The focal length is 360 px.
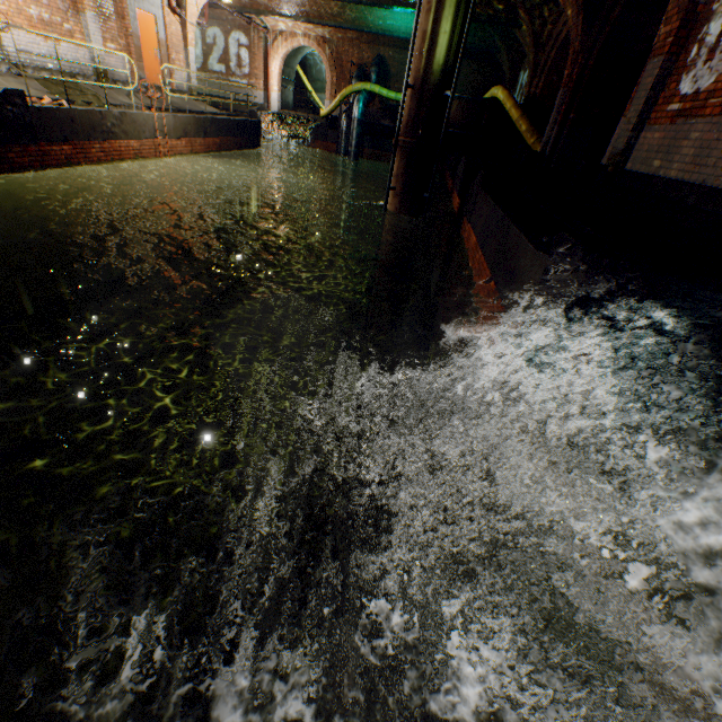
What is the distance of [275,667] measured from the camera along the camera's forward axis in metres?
4.52

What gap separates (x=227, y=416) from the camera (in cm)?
840

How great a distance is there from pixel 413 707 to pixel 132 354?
932cm

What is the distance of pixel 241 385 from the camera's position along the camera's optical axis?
9.37m

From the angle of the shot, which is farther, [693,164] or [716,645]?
[693,164]

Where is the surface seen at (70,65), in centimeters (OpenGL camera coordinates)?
(-856, 870, -1064)

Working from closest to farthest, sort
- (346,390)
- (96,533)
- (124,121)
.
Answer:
(96,533), (346,390), (124,121)

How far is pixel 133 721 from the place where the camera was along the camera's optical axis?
414 centimetres

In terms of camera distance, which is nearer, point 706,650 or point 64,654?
point 706,650

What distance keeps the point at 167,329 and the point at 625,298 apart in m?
11.0

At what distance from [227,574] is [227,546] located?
433 mm

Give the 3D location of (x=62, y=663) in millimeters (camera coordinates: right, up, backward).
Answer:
(-3732, -3789, -4516)

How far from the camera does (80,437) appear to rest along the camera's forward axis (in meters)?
7.21

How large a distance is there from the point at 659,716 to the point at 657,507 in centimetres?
83

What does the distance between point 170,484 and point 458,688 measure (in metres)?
5.50

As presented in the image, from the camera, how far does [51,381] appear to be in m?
7.98

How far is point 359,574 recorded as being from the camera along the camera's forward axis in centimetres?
533

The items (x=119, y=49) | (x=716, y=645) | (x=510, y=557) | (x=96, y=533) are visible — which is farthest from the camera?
(x=119, y=49)

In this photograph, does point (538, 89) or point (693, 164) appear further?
point (538, 89)

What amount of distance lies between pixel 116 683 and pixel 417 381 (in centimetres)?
730

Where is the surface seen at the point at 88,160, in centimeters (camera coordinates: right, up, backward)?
(-708, 520, -938)

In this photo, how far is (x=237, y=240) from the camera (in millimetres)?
16875

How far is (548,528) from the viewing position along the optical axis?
229 cm
